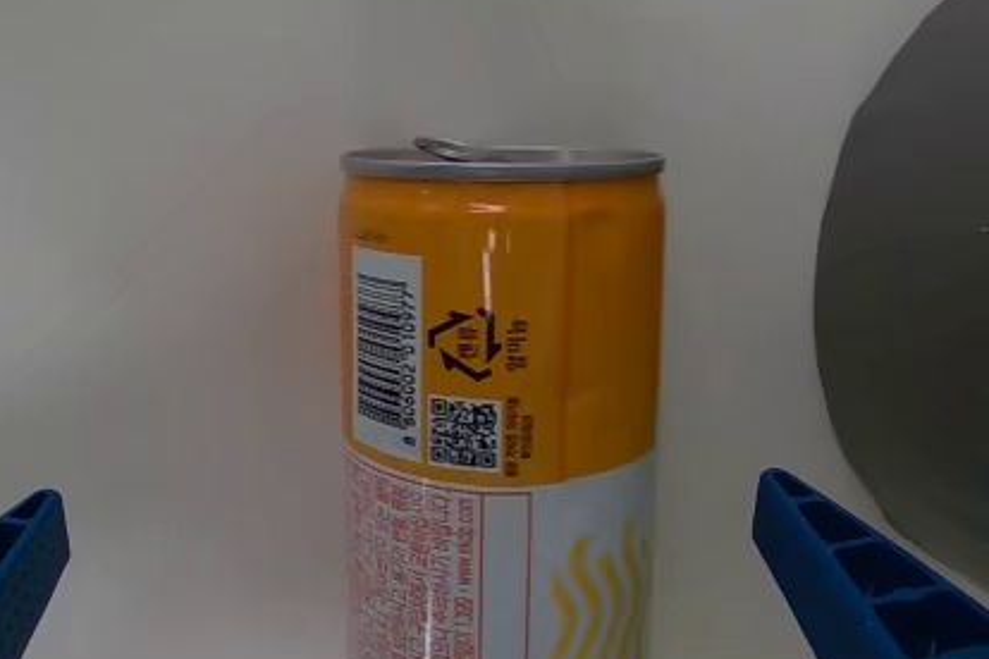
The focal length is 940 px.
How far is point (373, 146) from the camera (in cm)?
17.4
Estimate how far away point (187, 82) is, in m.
0.164
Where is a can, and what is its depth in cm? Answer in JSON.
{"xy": [500, 359], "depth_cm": 13.0}
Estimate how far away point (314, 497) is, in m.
0.180
